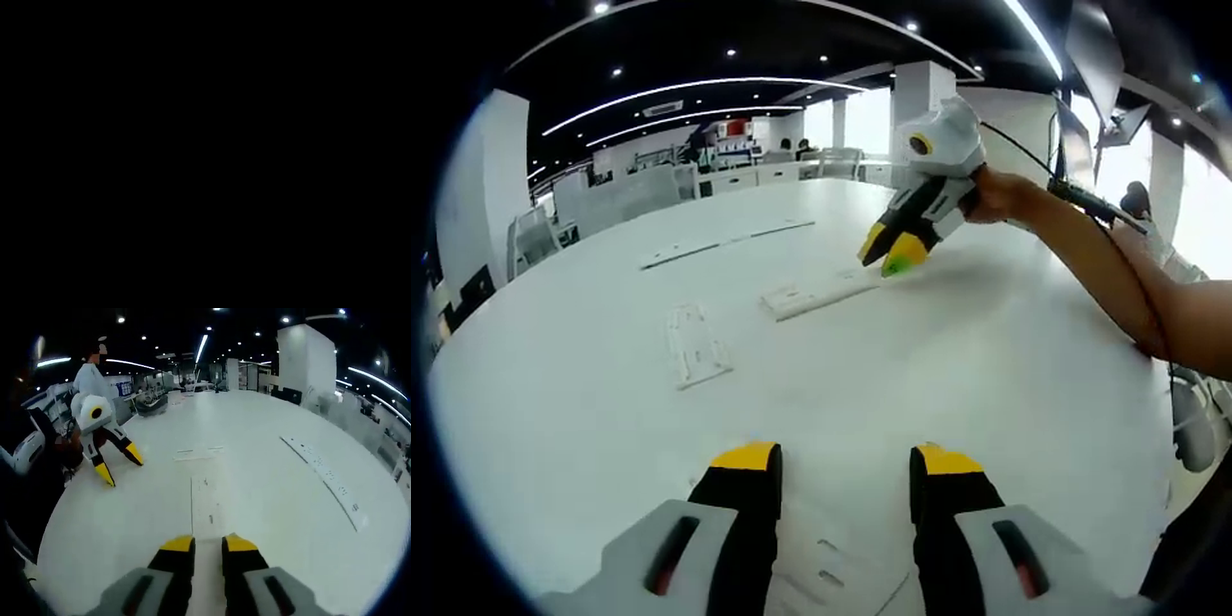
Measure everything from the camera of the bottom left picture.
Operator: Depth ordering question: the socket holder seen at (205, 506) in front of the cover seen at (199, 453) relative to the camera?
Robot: yes
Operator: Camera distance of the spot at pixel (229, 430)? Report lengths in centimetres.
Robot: 35.0 centimetres
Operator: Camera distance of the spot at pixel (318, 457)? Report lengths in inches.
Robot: 9.3 inches
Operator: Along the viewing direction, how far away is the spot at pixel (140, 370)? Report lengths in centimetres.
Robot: 421.9 centimetres
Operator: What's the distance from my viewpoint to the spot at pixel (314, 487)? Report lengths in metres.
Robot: 0.170 metres
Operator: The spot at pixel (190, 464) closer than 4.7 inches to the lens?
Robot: no
